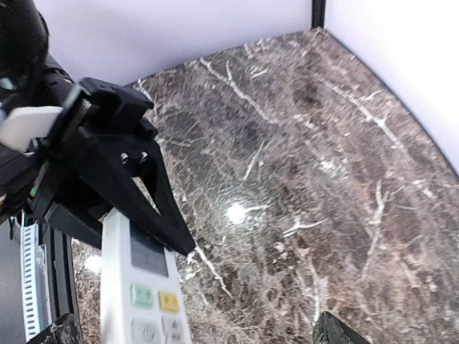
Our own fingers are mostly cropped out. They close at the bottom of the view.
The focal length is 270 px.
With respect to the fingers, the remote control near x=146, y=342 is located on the left.
